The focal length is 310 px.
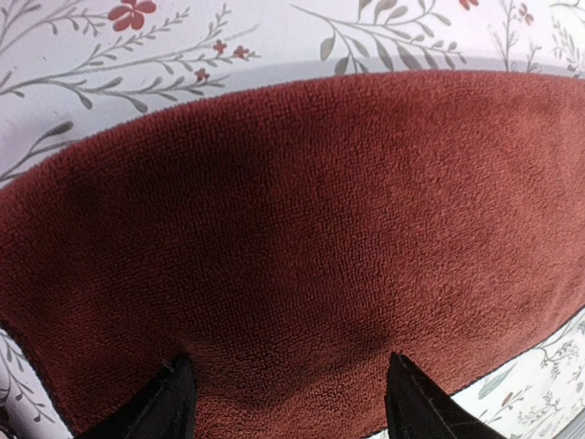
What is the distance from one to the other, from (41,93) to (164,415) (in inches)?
4.03

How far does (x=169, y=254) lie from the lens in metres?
0.08

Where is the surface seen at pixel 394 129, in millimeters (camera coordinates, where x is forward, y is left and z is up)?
(86, -31, 25)

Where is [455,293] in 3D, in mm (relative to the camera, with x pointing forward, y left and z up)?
(103, -62, -29)

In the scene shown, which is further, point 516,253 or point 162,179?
point 516,253

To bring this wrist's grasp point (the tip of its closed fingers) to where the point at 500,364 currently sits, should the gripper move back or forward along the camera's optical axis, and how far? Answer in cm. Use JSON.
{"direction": "forward", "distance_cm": 2.6}

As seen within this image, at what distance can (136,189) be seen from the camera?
0.238 ft

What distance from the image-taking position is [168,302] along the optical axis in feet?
0.27

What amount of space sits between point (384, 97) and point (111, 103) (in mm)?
79

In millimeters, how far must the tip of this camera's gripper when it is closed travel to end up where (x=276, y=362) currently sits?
7

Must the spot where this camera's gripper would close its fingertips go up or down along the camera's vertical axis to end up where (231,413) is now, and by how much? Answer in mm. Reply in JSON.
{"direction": "down", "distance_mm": 18}

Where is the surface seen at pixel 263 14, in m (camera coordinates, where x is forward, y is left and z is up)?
(0.082, 0.008, 0.062)

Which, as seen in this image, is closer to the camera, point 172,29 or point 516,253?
point 172,29

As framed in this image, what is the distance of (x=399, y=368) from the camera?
3.27 inches

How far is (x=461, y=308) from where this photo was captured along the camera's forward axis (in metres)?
0.10

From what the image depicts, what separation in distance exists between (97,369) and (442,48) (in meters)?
0.16

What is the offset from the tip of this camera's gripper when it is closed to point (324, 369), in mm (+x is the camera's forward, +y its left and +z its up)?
(2, -11, 0)

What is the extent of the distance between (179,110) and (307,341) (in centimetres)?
7.7

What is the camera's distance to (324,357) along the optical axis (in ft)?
0.31

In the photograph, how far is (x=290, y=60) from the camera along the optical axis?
0.283 ft

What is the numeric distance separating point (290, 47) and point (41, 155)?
0.09 m

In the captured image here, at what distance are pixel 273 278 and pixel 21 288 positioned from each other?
77 millimetres

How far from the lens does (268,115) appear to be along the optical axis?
0.248 ft

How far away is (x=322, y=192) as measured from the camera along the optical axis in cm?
8.6

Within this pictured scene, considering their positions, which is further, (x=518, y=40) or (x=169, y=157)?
(x=518, y=40)
